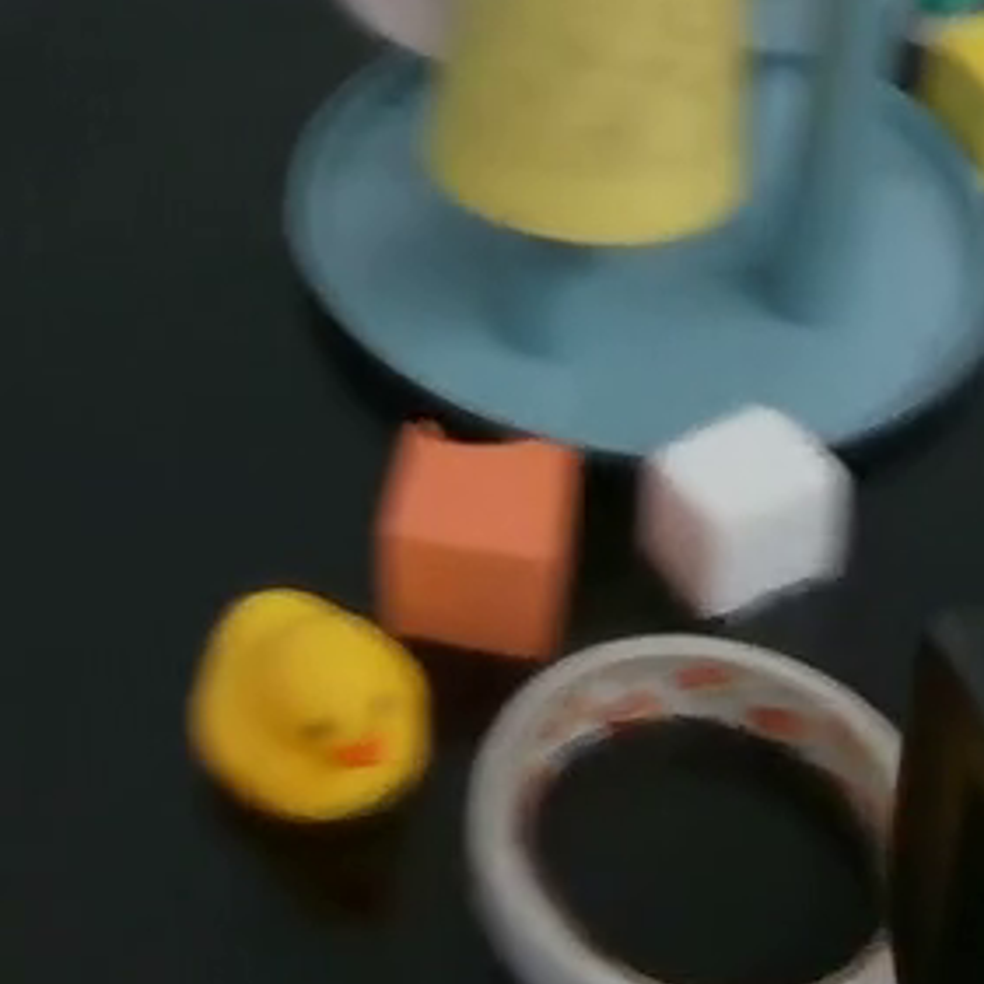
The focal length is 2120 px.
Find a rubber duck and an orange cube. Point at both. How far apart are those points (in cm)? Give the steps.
Rubber duck: pixel (306, 716), depth ≈ 43.0 cm
Orange cube: pixel (477, 516), depth ≈ 46.6 cm
Gap across the image ≈ 5.2 cm
Depth gap = 46.6 − 43.0 = 3.6 cm
Straight-line distance = √(gap across the image² + depth gap²) = √(5.2² + 3.6²) = 6.3 cm
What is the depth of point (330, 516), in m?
0.513
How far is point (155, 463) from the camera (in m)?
0.526
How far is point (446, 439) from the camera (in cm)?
53.4
